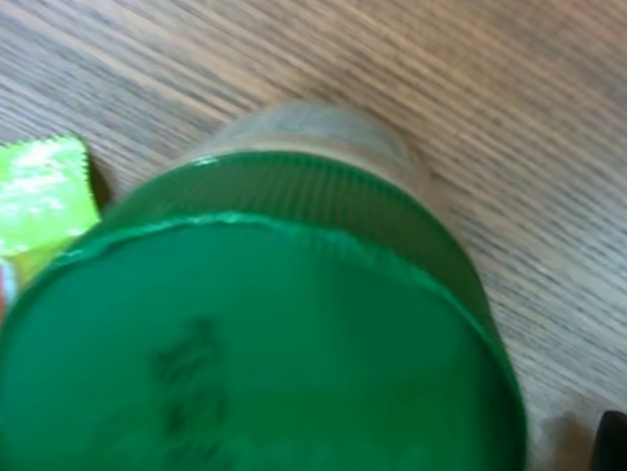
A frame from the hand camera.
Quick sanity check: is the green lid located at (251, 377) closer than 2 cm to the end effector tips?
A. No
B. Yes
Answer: A
